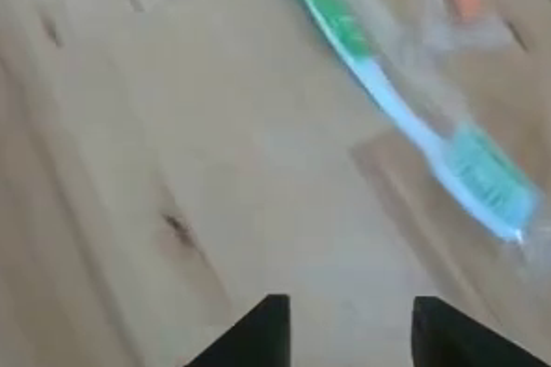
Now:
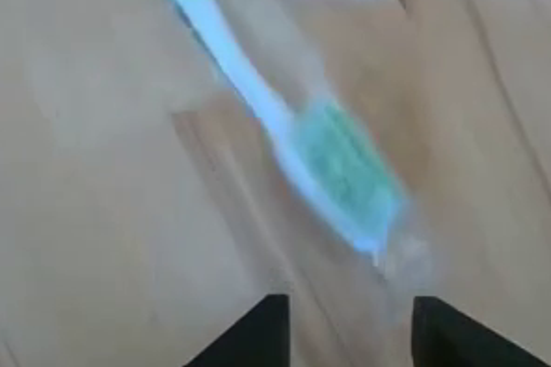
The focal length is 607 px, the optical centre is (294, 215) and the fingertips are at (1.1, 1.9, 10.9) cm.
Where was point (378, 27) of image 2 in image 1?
[505, 67]
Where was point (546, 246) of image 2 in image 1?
out of view
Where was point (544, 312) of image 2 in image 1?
out of view
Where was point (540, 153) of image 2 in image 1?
out of view
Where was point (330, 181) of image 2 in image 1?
[477, 188]
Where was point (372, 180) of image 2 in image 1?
[510, 184]
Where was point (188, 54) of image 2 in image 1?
[359, 104]
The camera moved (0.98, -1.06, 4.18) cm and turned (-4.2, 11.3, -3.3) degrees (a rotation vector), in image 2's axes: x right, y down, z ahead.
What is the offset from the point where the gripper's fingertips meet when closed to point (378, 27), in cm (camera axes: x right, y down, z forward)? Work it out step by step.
Same point in image 1: (505, 67)
Lens distortion: small, but the shift is too small to rely on once the turn is undone
Depth by eye ≈ 14.4 cm
Right of the camera = (x − centre x) × depth ÷ focal length = (378 − 294) × 14.4 ÷ 607 = 2.0 cm
Down from the camera = (y − centre y) × depth ÷ focal length = (27 − 215) × 14.4 ÷ 607 = -4.5 cm
Offset = (right, down, depth) − fingertips = (2.0, -4.5, 14.4) − (1.1, 1.9, 10.9) = (0.9, -6.4, 3.5) cm
Between the fingers? no
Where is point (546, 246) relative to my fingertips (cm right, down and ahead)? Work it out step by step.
Same point in image 1: out of view, so can't triangulate
Depth by eye ≈ 14.0 cm
Right of the camera = (x − centre x) × depth ÷ focal length = (546 − 294) × 14.0 ÷ 607 = 5.8 cm
Down from the camera = (y − centre y) × depth ÷ focal length = (246 − 215) × 14.0 ÷ 607 = 0.7 cm
Offset = (right, down, depth) − fingertips = (5.8, 0.7, 14.0) − (1.1, 1.9, 10.9) = (4.7, -1.2, 3.1) cm
Between the fingers? no
